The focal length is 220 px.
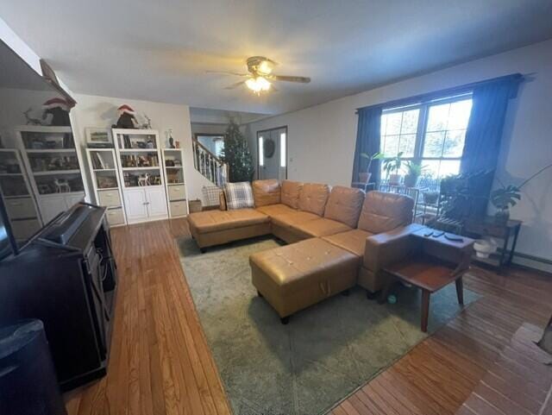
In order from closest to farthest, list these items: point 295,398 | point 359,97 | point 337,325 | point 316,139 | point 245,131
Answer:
point 295,398
point 337,325
point 359,97
point 316,139
point 245,131

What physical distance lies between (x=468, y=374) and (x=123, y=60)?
166 inches

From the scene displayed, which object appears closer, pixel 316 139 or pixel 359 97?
pixel 359 97

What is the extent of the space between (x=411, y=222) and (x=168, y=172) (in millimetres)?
4614

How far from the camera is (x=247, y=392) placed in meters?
1.28

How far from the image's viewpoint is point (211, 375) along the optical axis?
1.39 m

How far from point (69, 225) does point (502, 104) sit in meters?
4.33

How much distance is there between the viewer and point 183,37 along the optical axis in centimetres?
212

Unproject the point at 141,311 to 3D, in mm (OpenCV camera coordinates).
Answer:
(-1179, 911, 1957)

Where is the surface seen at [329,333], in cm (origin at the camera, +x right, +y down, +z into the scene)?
(41, 95, 169)

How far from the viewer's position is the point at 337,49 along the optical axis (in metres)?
2.40

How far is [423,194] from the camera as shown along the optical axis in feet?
10.8

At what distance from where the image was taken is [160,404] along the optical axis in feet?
4.04

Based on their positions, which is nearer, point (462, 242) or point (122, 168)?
point (462, 242)

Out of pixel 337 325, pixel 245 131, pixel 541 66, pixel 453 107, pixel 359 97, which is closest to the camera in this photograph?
pixel 337 325

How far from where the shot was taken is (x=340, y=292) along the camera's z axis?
6.77 ft

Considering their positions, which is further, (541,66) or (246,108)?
(246,108)

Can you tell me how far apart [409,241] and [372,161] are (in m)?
2.39

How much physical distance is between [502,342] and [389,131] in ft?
10.7

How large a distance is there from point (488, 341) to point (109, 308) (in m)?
2.97

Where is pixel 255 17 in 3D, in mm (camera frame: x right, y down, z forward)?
(-166, -1554, 1835)

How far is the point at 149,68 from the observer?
2.86 meters

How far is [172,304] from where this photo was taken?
2.06m
